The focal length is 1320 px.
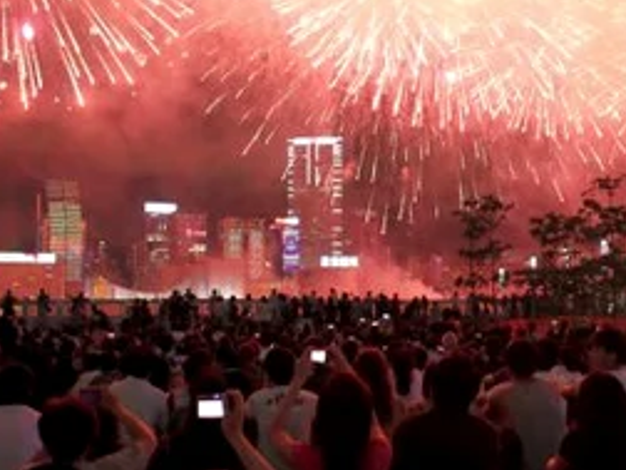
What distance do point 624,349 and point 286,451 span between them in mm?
7081

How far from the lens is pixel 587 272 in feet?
202

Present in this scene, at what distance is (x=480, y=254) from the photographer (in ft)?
228

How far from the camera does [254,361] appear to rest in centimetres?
1624

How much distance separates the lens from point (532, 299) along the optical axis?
64.0 meters

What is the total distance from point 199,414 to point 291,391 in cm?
68

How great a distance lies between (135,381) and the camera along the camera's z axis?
12327mm

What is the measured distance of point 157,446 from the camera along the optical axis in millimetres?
9611

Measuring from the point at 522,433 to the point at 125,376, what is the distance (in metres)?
3.88

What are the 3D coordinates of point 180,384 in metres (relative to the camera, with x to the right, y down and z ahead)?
(-1.37, 1.57, 14.27)

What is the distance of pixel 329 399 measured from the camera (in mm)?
7650

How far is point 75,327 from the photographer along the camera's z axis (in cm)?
3378

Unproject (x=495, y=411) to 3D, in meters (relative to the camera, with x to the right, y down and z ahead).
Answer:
(1.75, 1.69, 12.57)

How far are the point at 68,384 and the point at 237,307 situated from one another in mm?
36202

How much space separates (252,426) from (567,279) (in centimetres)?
5192

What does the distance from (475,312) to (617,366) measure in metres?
46.0

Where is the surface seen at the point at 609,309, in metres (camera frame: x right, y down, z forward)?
(13.34, 3.39, 58.44)

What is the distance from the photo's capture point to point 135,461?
29.5 ft
